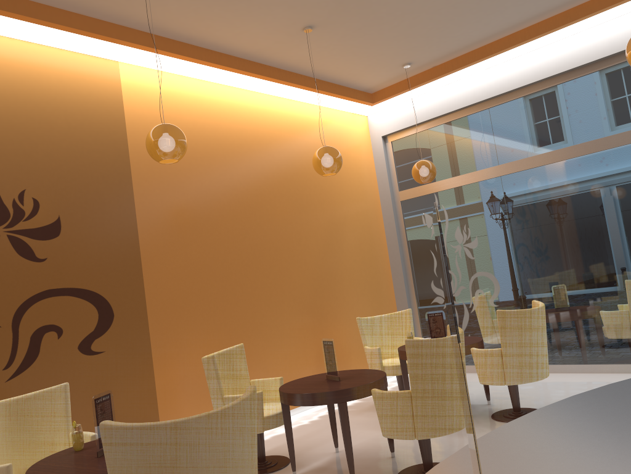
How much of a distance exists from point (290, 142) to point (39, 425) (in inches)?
170

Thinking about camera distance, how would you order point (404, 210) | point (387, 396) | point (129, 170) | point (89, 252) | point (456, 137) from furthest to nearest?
point (404, 210) → point (456, 137) → point (129, 170) → point (89, 252) → point (387, 396)

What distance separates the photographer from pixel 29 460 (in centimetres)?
375

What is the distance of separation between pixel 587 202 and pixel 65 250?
5556mm

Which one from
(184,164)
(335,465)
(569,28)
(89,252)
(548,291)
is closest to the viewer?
(335,465)

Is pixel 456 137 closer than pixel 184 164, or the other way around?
pixel 184 164

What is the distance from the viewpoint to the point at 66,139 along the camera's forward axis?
482cm

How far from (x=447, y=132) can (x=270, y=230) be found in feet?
9.52

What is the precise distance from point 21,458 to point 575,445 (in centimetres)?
385

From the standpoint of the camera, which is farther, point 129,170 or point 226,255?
point 226,255

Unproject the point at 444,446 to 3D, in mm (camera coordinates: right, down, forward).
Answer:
(1061, 1720, 4492)

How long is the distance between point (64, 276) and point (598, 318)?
565 centimetres

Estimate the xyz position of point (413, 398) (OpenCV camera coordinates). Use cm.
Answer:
(65, 107, 361)

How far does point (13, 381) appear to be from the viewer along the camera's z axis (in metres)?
4.20

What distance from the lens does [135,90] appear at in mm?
5411

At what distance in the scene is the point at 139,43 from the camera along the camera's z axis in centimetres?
502

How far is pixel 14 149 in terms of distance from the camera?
4.49 meters

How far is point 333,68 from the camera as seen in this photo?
260 inches

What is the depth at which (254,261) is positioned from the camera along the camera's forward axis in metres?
6.18

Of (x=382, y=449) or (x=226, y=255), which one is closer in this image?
(x=382, y=449)

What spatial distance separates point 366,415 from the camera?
19.3 feet

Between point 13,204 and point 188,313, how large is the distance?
1868 millimetres

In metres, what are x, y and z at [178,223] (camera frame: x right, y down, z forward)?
(-1.39, -0.13, 5.52)
